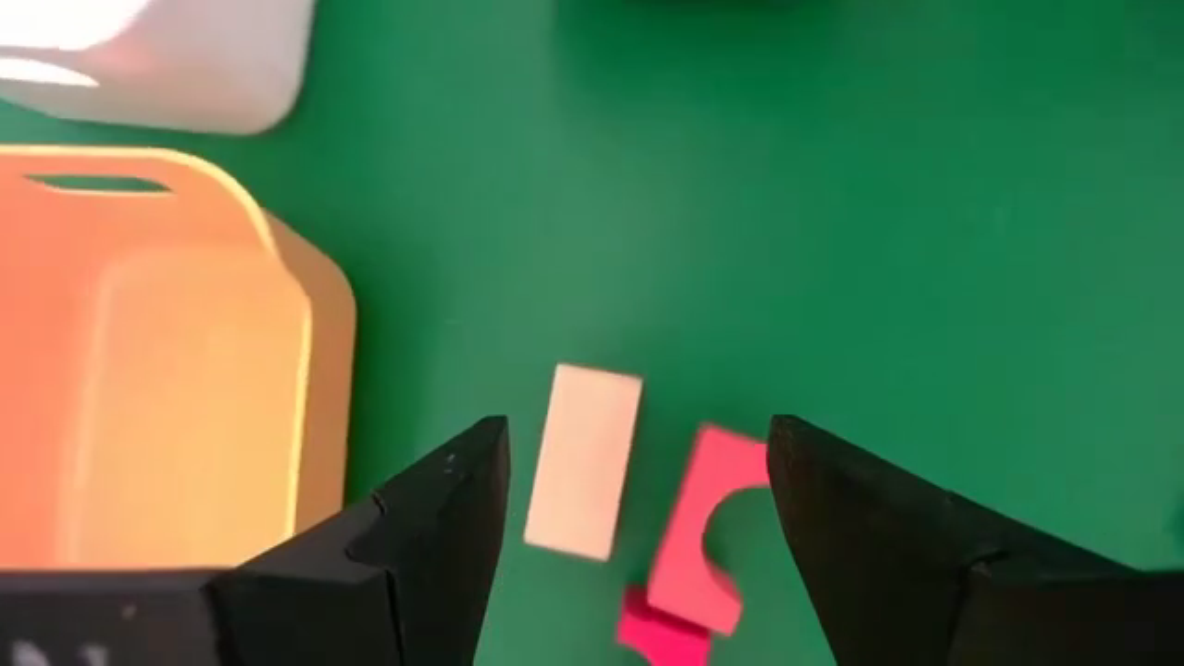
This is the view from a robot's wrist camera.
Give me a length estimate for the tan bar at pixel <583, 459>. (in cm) It's about 6.5 cm long.
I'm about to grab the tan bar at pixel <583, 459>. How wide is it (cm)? Approximately 3.1 cm.
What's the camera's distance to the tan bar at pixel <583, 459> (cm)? Close to 21.1 cm.
